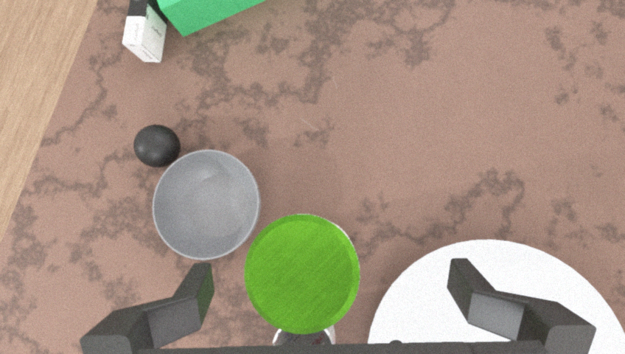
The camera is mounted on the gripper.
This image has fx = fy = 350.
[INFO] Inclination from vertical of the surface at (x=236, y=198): 90 deg
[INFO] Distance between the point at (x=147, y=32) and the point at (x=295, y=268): 27 centimetres
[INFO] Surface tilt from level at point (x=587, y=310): 34 deg
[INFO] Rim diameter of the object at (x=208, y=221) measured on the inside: 9 centimetres
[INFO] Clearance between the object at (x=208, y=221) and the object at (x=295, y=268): 2 centimetres
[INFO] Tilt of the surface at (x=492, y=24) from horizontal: 0 deg
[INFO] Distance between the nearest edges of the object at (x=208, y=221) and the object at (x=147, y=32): 11 centimetres
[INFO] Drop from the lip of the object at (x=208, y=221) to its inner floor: 3 centimetres
